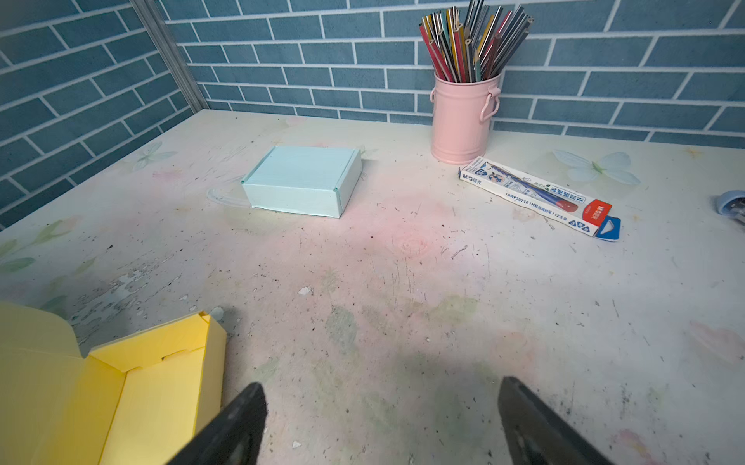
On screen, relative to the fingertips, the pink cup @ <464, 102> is higher.
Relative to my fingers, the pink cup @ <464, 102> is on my right.
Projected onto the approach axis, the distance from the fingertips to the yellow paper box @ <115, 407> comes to 9 cm.
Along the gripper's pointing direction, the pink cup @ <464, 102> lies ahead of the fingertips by 35 cm.
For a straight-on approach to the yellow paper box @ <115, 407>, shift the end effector 24 cm to the left and 15 cm down.
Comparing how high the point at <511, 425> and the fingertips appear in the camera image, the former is lower.
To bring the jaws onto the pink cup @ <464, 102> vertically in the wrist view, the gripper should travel 9 cm up.
